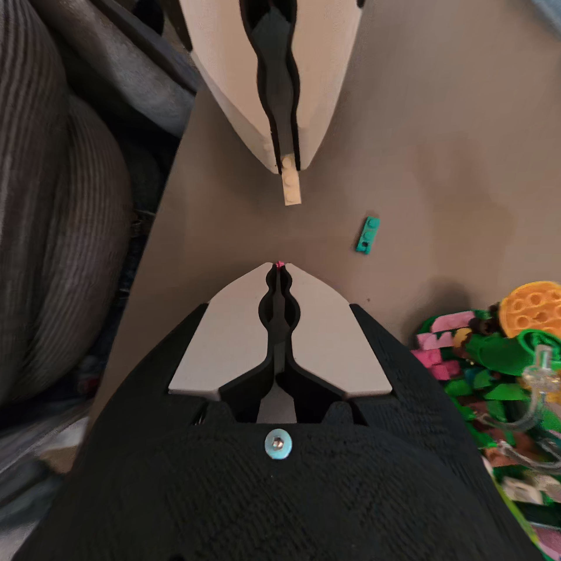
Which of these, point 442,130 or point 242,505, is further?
point 442,130

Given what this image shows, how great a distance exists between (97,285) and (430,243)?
251 mm

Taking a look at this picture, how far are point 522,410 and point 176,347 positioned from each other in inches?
6.29

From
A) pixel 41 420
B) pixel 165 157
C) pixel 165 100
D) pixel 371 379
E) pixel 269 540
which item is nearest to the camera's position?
pixel 269 540

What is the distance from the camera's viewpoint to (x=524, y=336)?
0.092m

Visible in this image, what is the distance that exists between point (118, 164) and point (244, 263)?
0.159 m

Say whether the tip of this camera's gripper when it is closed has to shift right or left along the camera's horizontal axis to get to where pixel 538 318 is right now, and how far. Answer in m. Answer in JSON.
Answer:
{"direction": "right", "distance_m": 0.117}

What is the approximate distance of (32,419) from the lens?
19.0 centimetres

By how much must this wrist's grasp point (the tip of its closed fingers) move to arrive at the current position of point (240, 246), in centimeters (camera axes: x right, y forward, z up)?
(-2.7, 1.5, 1.5)

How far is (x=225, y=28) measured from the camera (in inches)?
3.37

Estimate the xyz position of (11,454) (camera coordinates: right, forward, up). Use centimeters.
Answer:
(-17.6, 15.4, -11.3)

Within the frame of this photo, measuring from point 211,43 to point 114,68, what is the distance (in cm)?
17.3

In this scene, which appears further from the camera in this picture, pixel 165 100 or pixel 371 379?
pixel 165 100

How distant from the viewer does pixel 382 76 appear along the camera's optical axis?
148 millimetres

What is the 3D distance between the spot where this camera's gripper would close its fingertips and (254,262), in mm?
22

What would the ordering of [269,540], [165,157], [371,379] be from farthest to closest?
[165,157], [371,379], [269,540]

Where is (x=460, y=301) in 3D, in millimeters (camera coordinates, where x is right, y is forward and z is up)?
(107, 140, -13)

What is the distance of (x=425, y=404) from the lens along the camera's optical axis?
61 millimetres

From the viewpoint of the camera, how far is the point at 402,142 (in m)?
0.146

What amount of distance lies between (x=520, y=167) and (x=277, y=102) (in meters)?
0.152

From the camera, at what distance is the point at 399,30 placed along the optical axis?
14.7 centimetres

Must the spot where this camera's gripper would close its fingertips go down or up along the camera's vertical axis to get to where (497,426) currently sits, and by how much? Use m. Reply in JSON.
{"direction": "down", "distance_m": 0.070}

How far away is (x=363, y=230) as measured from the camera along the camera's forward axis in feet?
0.481

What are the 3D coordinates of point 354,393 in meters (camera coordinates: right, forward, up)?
(0.020, 0.064, -0.031)

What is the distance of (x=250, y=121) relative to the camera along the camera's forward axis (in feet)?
0.327

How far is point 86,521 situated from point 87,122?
25.7 centimetres
